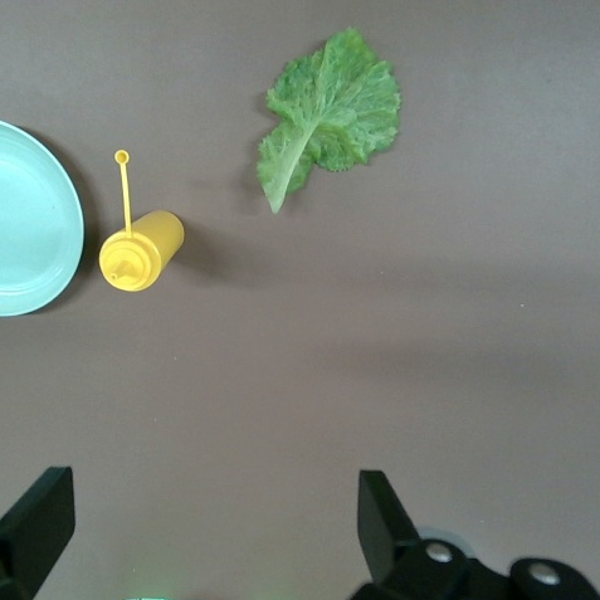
**Question:** What lateral offset do the fingertips have to make up to be aligned with the green lettuce leaf?
A: 89 mm to the right
B: 89 mm to the left
**Answer:** A

**Question:** Question for the scene: gripper goes 150 mm ahead in its facing direction — is the green lettuce leaf still beyond it?
A: No
B: Yes
**Answer:** B

**Question:** Determine, in the wrist camera frame, whether the TCP must shift up or down to point straight at the green lettuce leaf.
A: down
B: up
**Answer:** B

